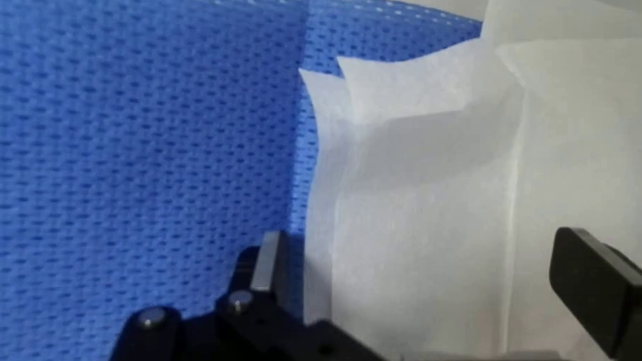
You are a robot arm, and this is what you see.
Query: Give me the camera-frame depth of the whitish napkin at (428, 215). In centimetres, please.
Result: about 18.2 centimetres
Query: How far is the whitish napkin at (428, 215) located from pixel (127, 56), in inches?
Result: about 4.5 inches
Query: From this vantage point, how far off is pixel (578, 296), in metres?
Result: about 0.144 metres
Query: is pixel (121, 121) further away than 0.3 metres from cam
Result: no
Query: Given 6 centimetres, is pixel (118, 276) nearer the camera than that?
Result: no
